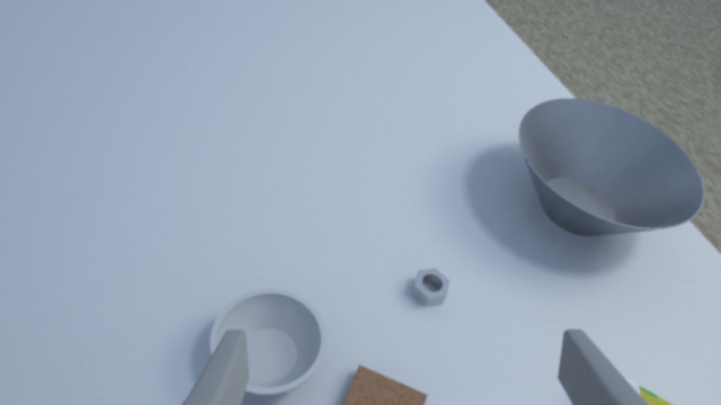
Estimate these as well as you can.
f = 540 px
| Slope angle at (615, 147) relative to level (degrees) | 55° |
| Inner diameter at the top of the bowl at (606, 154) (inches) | 8in |
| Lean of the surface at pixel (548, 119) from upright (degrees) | 34° |
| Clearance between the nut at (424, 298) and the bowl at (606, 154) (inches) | 5in |
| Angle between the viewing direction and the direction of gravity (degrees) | 43° |
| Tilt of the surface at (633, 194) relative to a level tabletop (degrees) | 55° |
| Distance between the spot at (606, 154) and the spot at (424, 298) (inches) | 12in |
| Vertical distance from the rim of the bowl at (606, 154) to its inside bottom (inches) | 3in |
